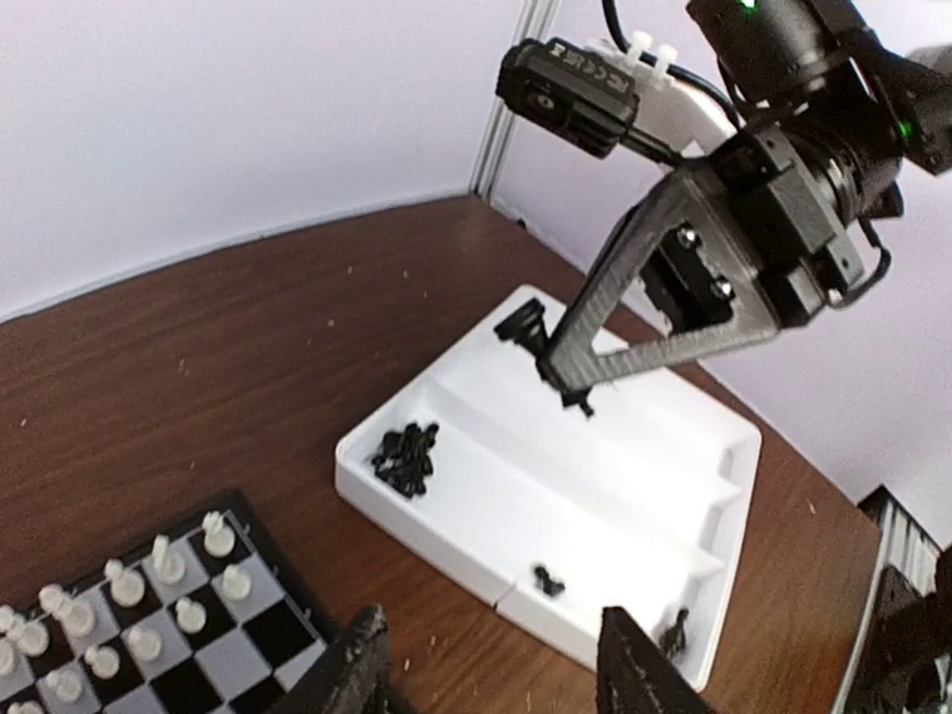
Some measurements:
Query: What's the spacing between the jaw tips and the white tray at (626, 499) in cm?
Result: Approximately 26.7 cm.
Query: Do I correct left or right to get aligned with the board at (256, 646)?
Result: Left.
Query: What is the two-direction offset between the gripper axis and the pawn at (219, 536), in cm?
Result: 15.7 cm left, 10.2 cm down.
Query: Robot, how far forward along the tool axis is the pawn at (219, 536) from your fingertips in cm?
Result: Approximately 12.4 cm.
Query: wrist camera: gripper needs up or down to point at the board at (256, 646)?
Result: Down.
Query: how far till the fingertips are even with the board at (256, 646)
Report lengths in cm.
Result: Approximately 7.6 cm.
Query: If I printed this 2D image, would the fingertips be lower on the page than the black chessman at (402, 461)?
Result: Yes.
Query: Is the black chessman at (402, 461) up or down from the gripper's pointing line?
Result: Down.
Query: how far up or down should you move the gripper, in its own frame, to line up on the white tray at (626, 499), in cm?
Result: 13.5 cm down.
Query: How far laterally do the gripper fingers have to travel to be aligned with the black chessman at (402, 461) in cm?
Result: 6.2 cm left.
